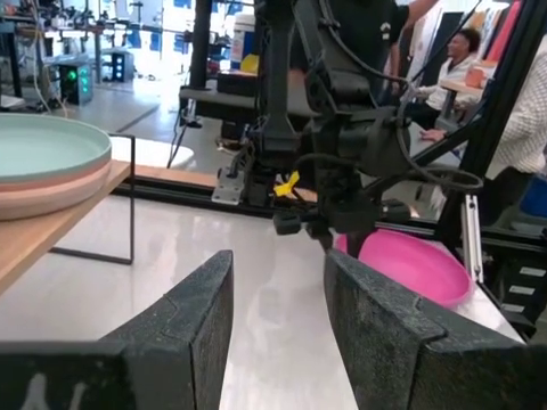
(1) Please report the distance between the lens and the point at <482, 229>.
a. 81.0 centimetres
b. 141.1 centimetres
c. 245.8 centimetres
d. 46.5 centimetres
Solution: a
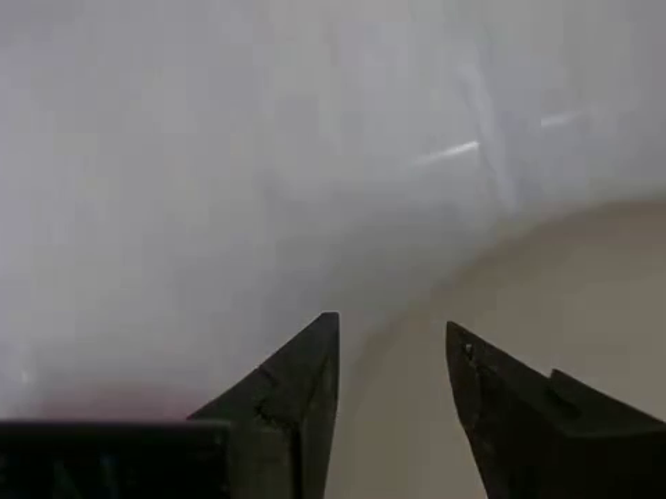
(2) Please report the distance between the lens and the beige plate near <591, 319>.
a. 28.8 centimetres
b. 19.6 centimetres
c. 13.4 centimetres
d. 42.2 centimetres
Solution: c
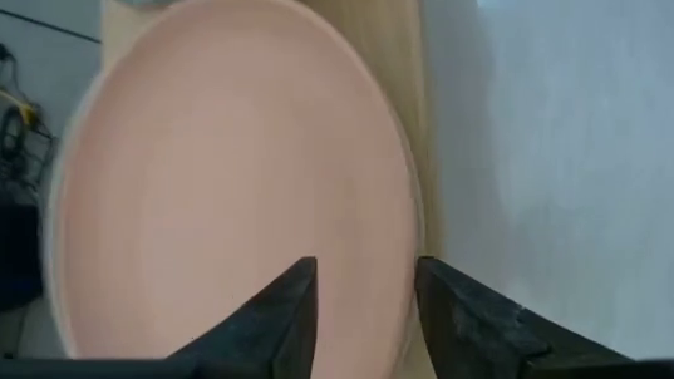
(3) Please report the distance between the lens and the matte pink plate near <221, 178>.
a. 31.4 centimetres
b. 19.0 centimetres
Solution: b
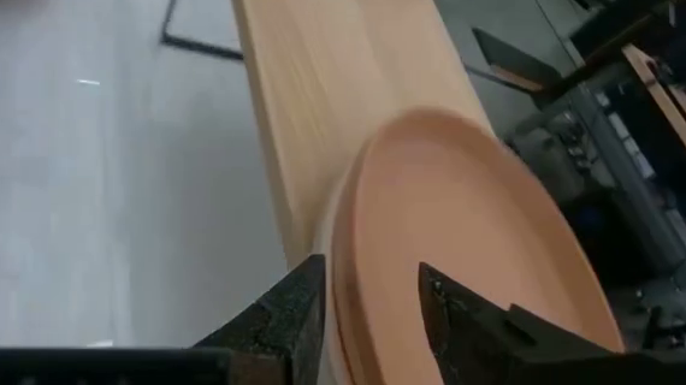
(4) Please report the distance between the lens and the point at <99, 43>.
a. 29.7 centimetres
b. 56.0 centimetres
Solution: a
